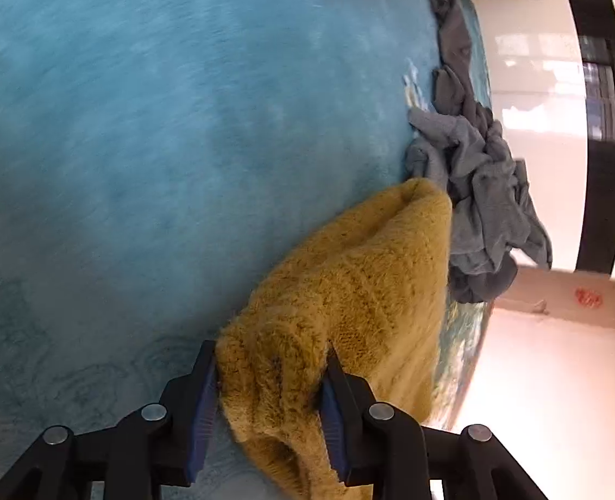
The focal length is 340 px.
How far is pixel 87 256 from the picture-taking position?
9.9 centimetres

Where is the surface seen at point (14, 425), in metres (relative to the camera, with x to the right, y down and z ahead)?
(-0.103, 0.065, 0.073)

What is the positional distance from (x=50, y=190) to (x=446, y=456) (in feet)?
0.46

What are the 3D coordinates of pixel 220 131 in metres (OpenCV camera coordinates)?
(-0.038, -0.054, 0.143)

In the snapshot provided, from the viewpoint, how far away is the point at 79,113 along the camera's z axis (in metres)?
0.09

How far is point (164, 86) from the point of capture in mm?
116

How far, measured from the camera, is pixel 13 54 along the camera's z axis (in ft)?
0.21

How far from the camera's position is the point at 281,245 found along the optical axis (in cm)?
18.7

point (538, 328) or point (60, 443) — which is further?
point (538, 328)

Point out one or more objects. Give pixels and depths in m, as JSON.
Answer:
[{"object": "teal blanket", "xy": [93, 123], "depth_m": 0.094}, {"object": "mustard knitted sweater", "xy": [355, 292], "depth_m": 0.142}, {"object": "crumpled grey garment", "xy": [474, 193], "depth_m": 0.407}]

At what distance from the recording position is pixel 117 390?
111 mm

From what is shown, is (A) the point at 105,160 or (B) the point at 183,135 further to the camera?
(B) the point at 183,135

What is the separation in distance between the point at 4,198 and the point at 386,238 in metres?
0.17

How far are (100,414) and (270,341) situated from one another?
79 millimetres

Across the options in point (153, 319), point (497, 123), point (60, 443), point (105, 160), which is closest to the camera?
point (60, 443)

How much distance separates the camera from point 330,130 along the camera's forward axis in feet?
0.72

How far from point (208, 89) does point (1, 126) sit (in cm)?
9.1

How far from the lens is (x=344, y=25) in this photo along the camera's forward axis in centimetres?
23.1
